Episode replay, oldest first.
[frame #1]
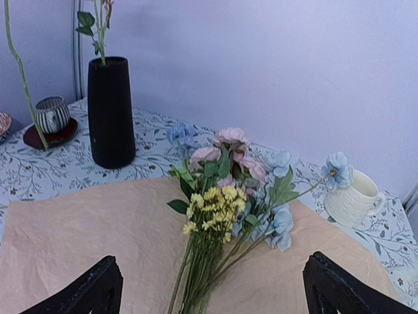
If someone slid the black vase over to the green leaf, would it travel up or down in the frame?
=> down
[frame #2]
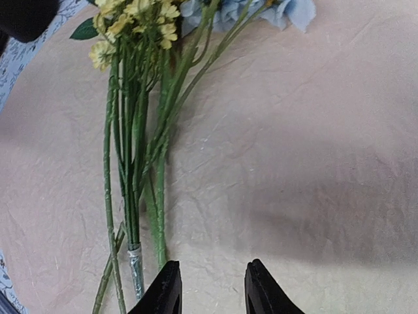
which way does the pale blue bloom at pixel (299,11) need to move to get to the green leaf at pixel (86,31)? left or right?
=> left
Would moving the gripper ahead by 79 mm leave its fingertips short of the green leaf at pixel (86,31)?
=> Yes
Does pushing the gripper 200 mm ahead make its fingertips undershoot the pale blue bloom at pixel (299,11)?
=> No
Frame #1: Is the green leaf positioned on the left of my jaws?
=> Yes
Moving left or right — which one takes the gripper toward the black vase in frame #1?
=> left
